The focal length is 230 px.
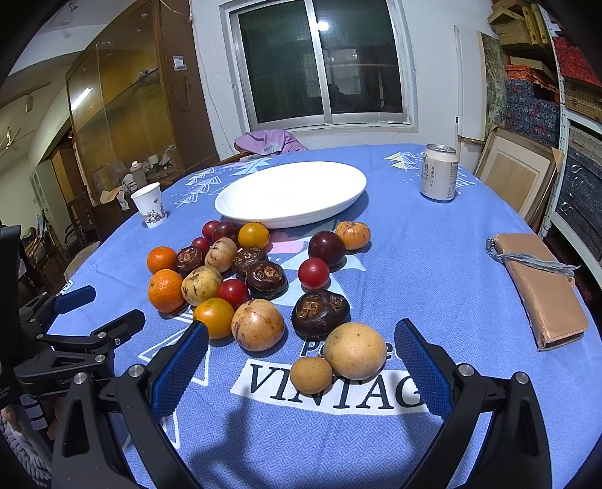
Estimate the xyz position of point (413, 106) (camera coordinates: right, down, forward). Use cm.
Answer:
(71.2, -96.1, 113.2)

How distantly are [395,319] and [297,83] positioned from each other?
5.364 ft

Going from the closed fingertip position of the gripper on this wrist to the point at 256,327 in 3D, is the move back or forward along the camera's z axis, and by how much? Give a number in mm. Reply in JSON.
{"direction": "forward", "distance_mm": 35}

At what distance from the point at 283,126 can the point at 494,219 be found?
152.6 cm

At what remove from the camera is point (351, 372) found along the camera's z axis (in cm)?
13.7

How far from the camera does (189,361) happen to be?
0.09m

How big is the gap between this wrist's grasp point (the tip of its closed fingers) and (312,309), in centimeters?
5.4

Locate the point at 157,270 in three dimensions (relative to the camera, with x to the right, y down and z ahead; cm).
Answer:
(-18.9, 1.8, 25.9)

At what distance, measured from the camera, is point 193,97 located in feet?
3.66

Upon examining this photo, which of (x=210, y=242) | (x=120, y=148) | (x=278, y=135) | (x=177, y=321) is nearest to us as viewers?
(x=177, y=321)

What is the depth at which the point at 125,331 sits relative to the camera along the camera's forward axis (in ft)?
0.41

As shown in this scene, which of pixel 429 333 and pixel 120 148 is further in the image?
pixel 120 148

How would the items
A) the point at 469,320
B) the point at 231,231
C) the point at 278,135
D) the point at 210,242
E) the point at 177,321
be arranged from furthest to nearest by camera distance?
the point at 278,135, the point at 210,242, the point at 231,231, the point at 177,321, the point at 469,320

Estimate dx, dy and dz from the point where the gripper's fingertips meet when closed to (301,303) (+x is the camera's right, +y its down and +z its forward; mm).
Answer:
(-2, 2, 61)

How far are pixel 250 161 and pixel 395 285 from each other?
0.63 m

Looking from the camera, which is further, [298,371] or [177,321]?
[177,321]

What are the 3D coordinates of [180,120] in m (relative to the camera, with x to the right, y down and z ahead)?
(-0.718, -0.802, 1.052)

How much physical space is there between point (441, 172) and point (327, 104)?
131.5cm

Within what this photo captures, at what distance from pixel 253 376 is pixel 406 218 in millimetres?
282

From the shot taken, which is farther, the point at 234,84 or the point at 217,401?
the point at 234,84

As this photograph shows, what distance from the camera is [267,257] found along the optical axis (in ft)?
0.87

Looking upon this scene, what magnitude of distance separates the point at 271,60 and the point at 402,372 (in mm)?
1783

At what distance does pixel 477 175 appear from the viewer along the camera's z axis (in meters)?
1.13

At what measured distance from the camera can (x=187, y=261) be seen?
0.875ft

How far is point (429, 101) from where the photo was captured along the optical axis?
1043 mm

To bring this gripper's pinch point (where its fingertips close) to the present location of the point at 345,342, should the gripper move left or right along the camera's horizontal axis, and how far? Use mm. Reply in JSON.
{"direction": "right", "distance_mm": 28}

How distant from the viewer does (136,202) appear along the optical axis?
0.39m
